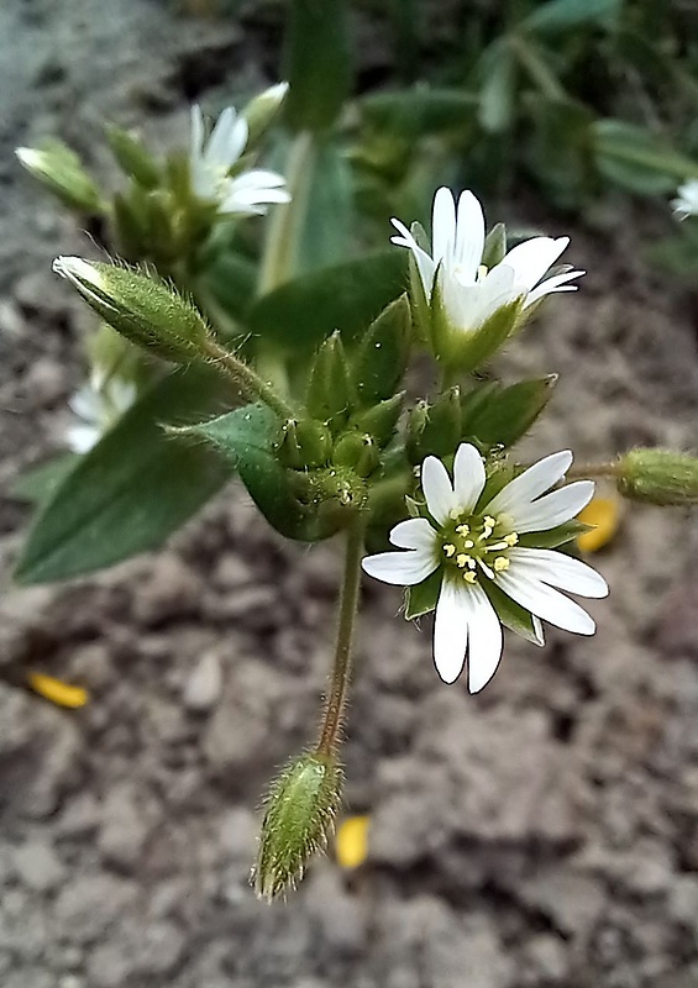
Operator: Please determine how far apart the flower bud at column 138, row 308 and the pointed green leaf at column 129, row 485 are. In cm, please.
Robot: 2.3 cm
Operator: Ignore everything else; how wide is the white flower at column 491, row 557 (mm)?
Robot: 13 mm
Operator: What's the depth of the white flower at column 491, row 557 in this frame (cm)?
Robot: 9.5 cm
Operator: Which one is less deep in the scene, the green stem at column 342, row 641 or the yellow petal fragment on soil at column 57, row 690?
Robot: the green stem
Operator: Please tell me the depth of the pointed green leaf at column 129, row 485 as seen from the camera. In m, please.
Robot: 0.116 m
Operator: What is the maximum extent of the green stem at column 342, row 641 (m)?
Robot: 0.014 m
